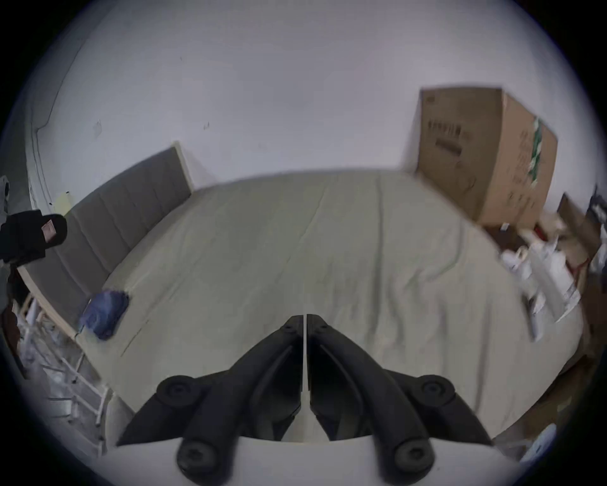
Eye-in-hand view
### what depth is the spot at pixel <304, 129> at
about 85.6 centimetres

### What distance is the spot at pixel <440, 229> from the camera at?
about 46.0 centimetres

### Depth estimate for the spot at pixel <217, 356>, please.
about 26.4 centimetres

### Estimate how far the spot at pixel <199, 183> lies from the spot at pixel <347, 357> in the physical scene.
about 138.6 centimetres

